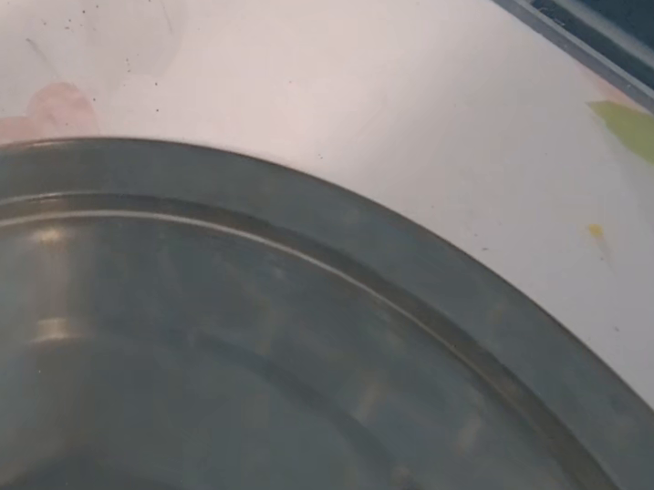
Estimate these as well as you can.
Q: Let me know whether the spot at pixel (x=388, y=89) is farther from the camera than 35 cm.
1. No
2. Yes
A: 1
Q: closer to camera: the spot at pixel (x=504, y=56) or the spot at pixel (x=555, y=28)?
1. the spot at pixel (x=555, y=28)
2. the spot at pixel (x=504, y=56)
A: 2
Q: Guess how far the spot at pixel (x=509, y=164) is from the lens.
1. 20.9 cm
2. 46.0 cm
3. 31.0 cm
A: 1
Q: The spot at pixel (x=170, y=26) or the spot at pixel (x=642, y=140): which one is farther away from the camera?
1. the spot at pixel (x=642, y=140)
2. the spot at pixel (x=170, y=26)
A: 1
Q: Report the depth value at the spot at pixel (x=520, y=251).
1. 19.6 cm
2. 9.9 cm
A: 1
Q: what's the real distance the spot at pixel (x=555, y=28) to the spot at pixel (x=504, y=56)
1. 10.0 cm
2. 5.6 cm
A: 1
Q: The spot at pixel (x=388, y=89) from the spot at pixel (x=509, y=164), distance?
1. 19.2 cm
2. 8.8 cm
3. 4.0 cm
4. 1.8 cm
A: 3
